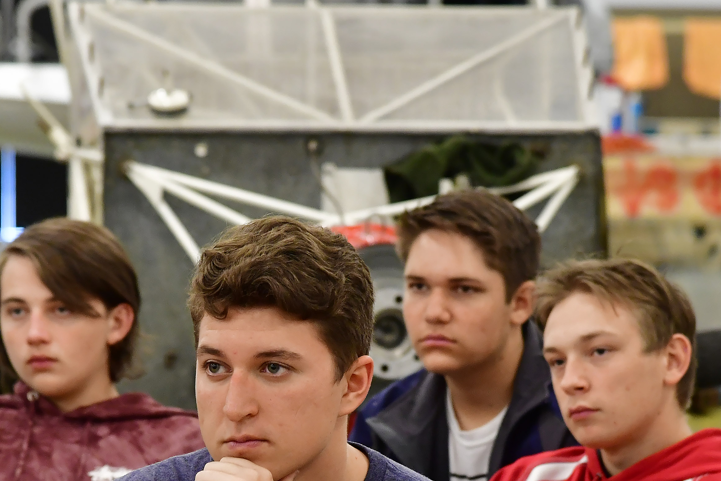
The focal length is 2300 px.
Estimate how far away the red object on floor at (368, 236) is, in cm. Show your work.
Edge pixels: (336, 232), (394, 225)
True size: about 15.8 cm
Size in pixels = sqrt((394 - 336)^2 + (232 - 225)^2) = 58 px
Depth = focal length * true size / size in pixels = 2300 * 15.8 / 58 = 626.6 cm
